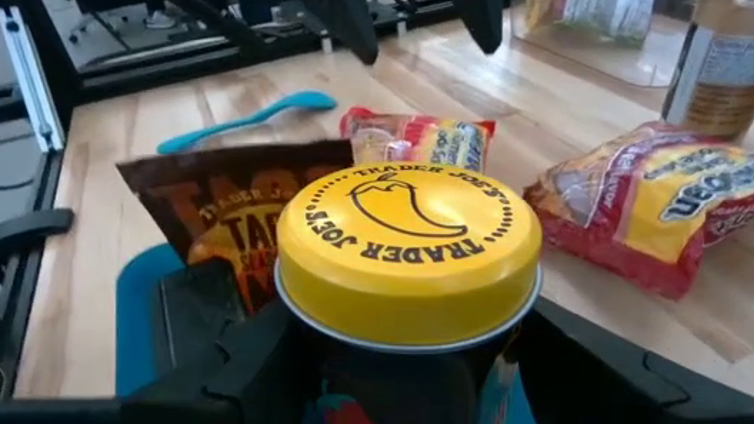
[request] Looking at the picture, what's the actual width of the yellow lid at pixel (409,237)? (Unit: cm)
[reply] About 4.3 cm.
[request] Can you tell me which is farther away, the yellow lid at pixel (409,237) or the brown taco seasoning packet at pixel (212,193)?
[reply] The brown taco seasoning packet.
